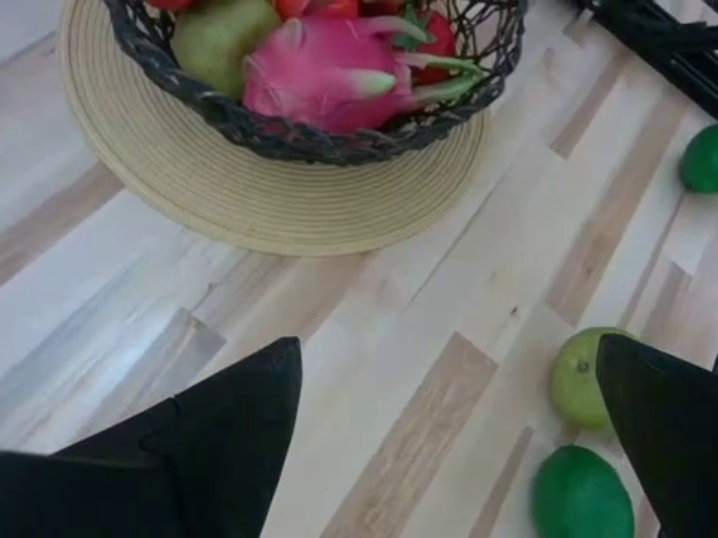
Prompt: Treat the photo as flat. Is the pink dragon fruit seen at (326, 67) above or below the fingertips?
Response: above

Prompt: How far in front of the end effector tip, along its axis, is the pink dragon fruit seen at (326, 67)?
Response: about 23.3 centimeters

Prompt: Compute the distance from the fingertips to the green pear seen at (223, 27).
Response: about 31.8 centimeters

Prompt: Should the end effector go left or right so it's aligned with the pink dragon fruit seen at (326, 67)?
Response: left

